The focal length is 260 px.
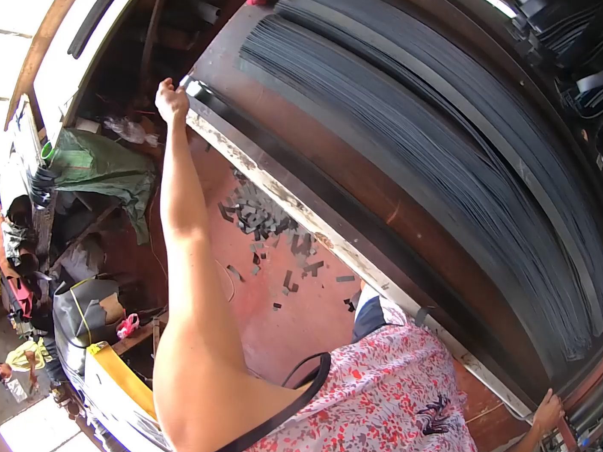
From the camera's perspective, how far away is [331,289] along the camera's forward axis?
1427mm

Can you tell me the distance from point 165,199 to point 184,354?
25.1 centimetres

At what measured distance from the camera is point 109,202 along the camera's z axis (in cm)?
160.0

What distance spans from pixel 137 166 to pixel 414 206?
161.6cm

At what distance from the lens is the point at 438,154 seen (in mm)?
449

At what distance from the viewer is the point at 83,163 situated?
3.828ft

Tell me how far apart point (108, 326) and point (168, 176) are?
142.5cm

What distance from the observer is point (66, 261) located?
1595 millimetres

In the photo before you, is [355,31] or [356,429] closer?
[356,429]

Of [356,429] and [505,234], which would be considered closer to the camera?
[356,429]

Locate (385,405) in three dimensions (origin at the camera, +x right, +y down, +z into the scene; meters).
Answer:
(0.085, 0.182, 0.211)

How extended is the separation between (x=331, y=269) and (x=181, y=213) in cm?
115.5

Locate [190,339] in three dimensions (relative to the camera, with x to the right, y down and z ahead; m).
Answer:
(-0.092, 0.095, 0.191)

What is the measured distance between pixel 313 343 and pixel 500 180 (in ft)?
4.498

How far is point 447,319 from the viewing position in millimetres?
509

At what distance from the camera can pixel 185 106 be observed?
1.444 feet

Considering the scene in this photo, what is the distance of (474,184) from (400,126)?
0.623ft

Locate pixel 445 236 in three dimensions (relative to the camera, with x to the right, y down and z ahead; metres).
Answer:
(0.296, 0.022, 0.484)

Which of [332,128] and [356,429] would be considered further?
[332,128]

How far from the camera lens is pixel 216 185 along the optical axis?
1551 mm

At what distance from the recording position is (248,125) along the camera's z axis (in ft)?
1.644
